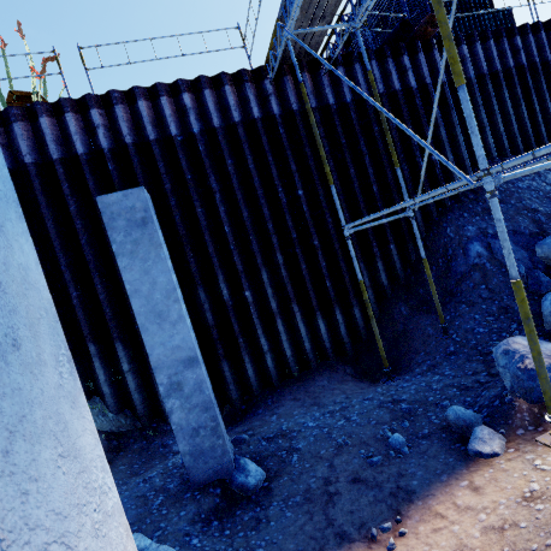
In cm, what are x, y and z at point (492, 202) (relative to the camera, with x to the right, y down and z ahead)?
(212, -71, 352)

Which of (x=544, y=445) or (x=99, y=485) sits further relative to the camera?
(x=544, y=445)

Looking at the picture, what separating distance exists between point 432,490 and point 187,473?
3671mm

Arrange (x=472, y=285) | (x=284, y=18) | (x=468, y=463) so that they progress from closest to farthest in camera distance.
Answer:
(x=468, y=463)
(x=284, y=18)
(x=472, y=285)

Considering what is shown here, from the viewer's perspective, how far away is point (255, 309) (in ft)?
30.7

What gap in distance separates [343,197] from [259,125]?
8.98 feet

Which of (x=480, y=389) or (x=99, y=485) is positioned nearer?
(x=99, y=485)

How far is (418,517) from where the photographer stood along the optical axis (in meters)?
3.81

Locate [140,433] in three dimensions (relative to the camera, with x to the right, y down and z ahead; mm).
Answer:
(-2848, 3379, 8702)

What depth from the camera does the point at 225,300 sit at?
9246mm

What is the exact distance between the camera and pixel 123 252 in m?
5.40

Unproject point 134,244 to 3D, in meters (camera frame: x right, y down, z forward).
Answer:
(-1.88, -0.42, 5.43)

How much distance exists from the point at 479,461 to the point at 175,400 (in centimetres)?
388

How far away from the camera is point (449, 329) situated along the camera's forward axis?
7.90 metres

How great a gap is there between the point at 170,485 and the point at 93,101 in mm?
7883

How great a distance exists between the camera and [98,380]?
28.9ft

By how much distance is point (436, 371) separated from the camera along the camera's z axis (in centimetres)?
703

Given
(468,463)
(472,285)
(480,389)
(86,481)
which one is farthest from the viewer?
(472,285)

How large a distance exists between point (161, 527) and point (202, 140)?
7.59 meters

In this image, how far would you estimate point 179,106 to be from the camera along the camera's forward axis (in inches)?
364

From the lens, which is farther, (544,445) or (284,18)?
(284,18)

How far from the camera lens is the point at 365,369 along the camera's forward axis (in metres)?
9.24

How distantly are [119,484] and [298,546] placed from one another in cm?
410
